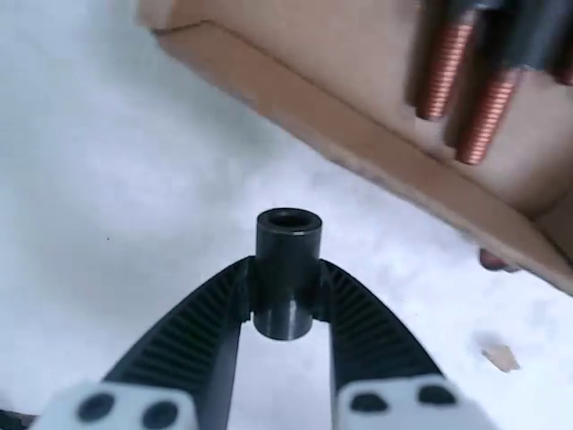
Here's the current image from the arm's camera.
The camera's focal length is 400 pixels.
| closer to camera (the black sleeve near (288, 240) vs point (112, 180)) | the black sleeve near (288, 240) |
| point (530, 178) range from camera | 15 cm |
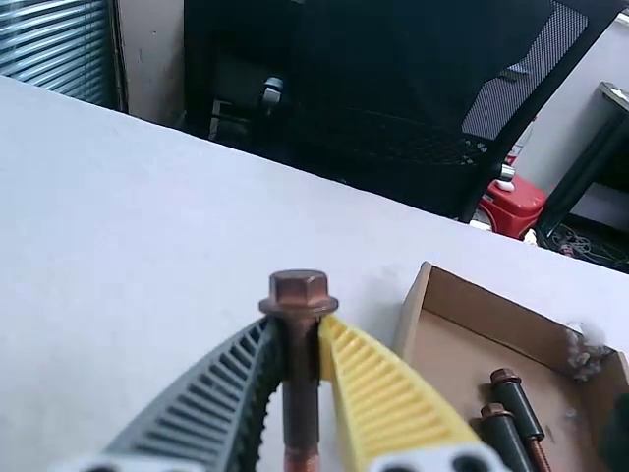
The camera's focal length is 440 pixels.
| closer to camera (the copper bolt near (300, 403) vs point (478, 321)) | the copper bolt near (300, 403) |
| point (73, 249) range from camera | 34 cm |
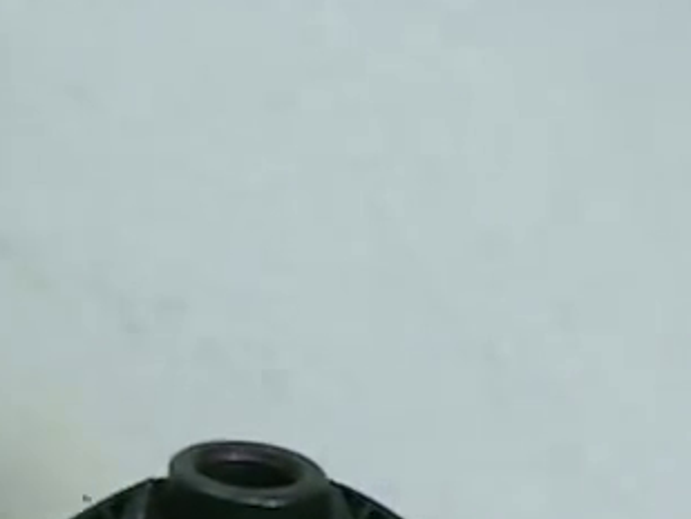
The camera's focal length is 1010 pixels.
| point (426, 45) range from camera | 26 cm |
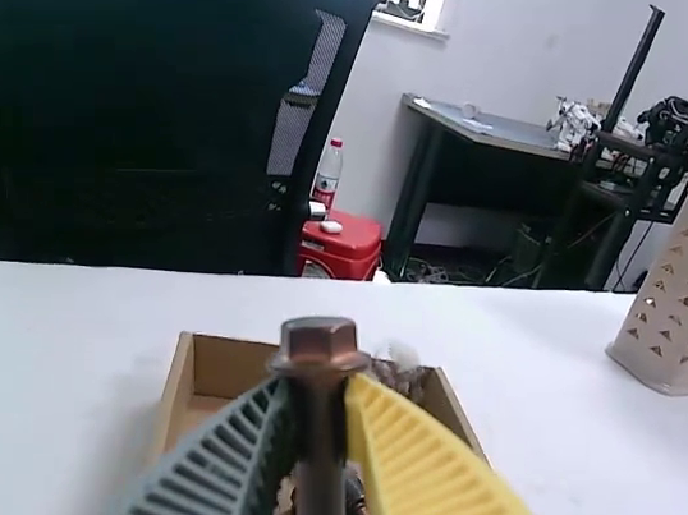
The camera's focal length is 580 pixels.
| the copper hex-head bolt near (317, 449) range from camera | 12 cm |
